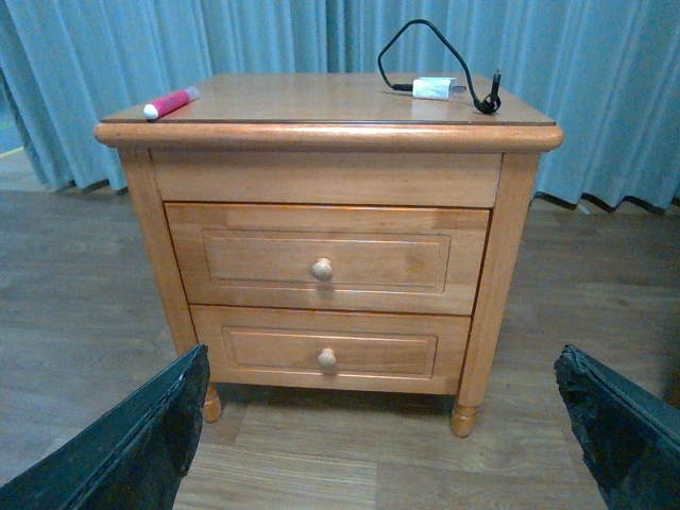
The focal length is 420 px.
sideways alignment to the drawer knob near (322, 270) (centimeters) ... left: 3.1
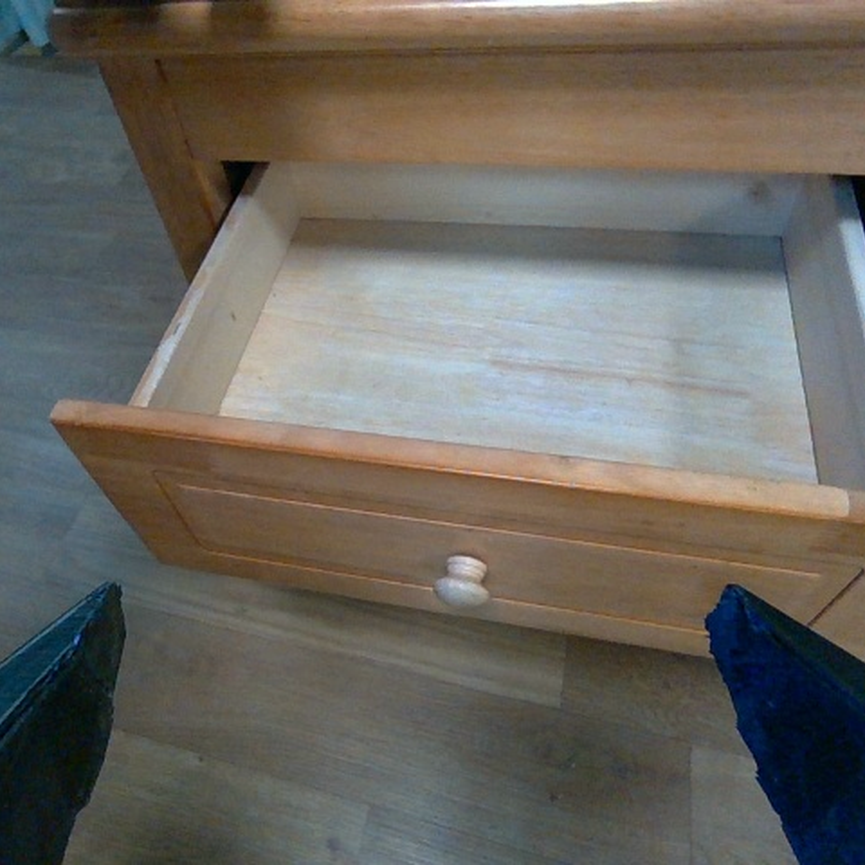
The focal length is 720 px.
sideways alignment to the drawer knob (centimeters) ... right: 4.1
